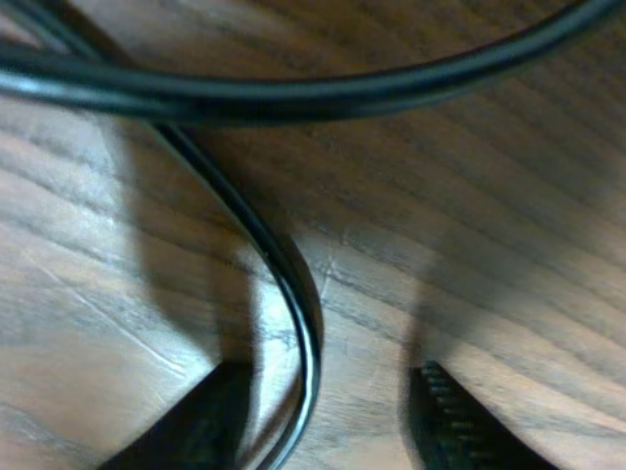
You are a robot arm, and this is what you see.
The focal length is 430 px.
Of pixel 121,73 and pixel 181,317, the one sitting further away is pixel 181,317.
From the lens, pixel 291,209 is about 7 cm away.
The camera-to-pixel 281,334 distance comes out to 9 cm.
